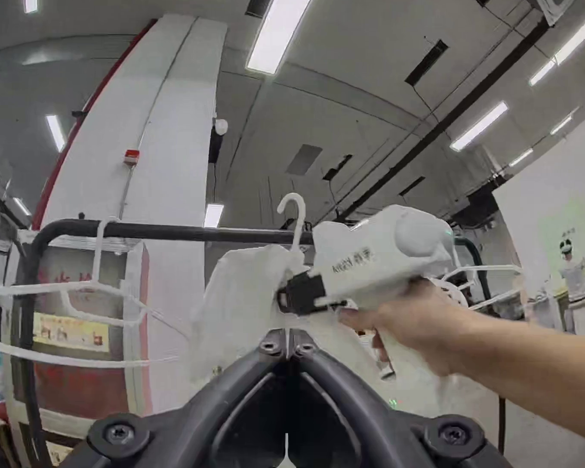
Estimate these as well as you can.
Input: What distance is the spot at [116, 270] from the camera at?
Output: 0.830 m or so.
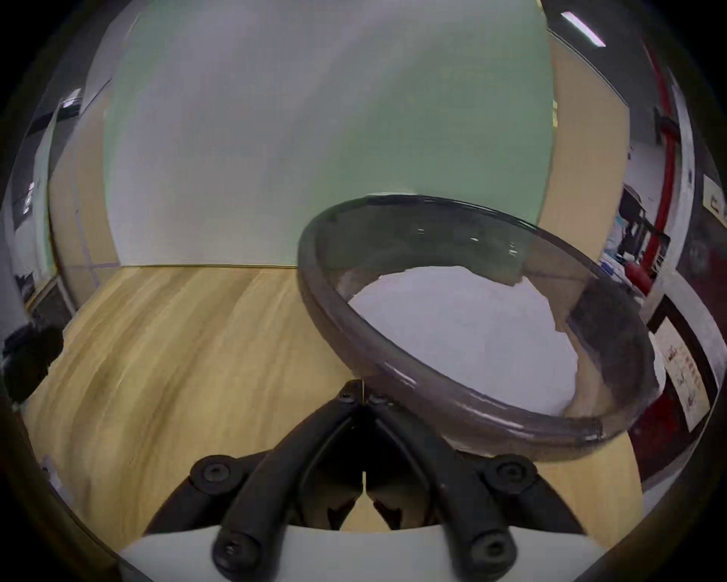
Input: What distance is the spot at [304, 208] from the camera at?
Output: 0.335 m or so.
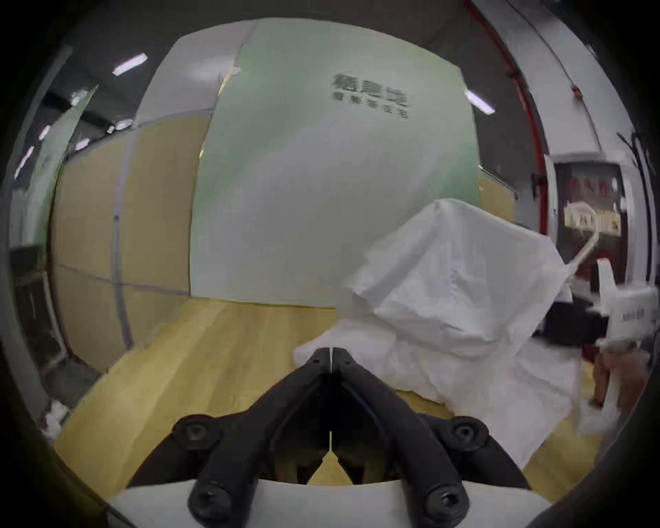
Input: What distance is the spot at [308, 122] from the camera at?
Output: 0.530 m or so.
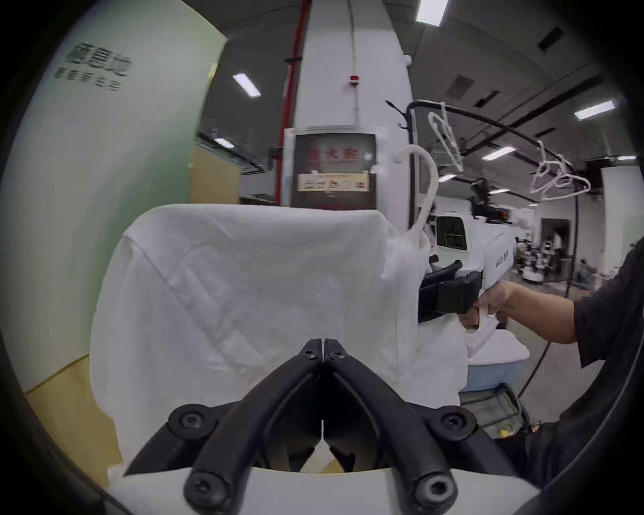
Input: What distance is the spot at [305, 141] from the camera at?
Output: 1.146 m or so.
